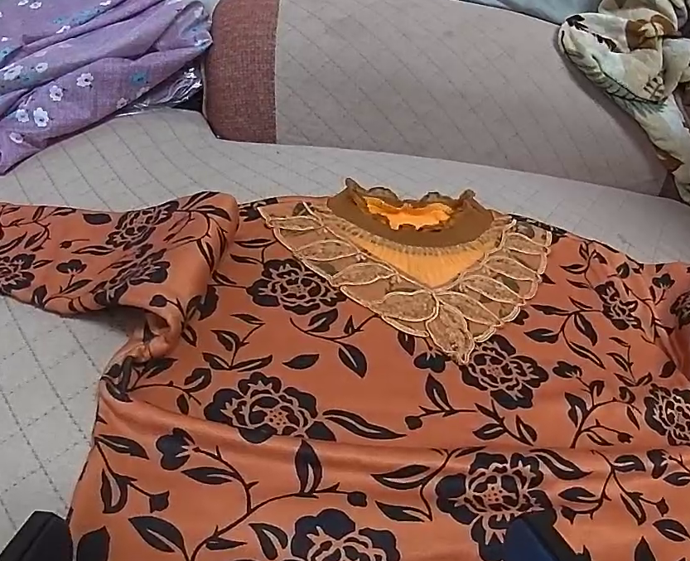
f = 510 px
Query: Along the viewing direction, how far away is the surface at (280,180)? Use a full sentence.
Result: Looking through the camera, the surface at (280,180) is about 58.2 cm away.
Query: Locate a purple flowered cloth and estimate the distance from the camera (cm). If it isn't there, say 'not visible'.
Result: (55,65), 57.4 cm
